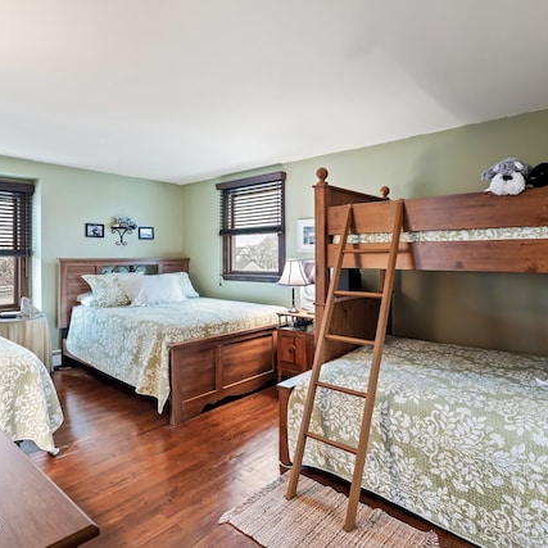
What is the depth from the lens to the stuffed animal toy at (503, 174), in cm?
187.4
